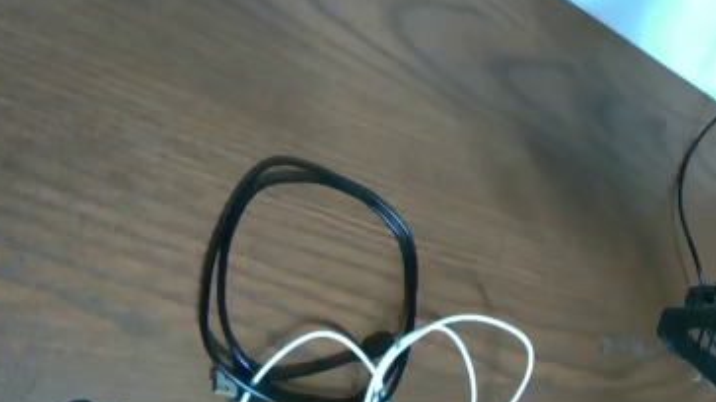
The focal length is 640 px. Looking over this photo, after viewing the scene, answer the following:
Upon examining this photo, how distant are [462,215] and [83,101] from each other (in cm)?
26.0

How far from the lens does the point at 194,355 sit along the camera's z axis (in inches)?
13.78

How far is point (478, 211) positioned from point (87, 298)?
27.4 centimetres

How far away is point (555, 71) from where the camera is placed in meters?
0.558

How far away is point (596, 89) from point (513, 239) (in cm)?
19.3

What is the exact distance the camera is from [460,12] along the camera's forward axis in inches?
19.78

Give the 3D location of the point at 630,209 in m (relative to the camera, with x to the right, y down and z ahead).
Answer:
(0.261, 0.009, 0.593)

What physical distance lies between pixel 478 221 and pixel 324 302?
0.146 metres

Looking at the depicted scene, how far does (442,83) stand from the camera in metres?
0.480

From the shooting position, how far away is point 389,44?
1.501 feet

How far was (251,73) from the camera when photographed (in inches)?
15.51

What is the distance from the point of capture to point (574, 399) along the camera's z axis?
51.1cm

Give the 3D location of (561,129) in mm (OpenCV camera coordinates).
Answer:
(180, -63, 552)

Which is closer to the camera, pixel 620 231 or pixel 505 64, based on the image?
pixel 505 64

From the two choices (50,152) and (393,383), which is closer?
(50,152)

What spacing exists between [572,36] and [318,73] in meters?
0.284

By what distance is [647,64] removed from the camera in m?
0.648

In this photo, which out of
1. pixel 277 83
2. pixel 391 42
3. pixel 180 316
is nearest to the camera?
pixel 180 316

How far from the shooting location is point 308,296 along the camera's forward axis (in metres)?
0.392

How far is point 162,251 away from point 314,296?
94 mm

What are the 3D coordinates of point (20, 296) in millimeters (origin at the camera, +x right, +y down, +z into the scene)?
(-156, 45, 311)

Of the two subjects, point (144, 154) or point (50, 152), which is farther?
point (144, 154)

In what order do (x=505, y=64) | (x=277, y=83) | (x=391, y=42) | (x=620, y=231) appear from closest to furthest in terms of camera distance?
(x=277, y=83), (x=391, y=42), (x=505, y=64), (x=620, y=231)
